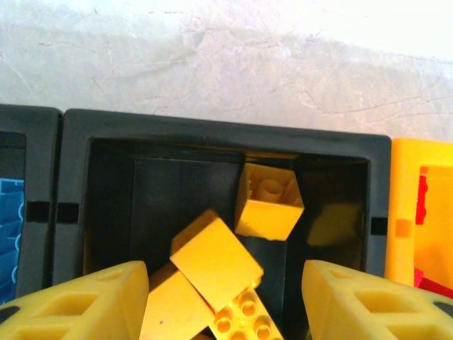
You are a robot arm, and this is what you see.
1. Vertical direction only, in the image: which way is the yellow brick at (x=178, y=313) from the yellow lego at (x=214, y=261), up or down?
down
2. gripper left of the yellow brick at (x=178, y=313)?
No.
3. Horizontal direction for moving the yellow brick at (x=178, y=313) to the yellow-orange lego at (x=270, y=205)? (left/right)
right
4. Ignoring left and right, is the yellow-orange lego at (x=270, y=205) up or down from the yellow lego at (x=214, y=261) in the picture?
up
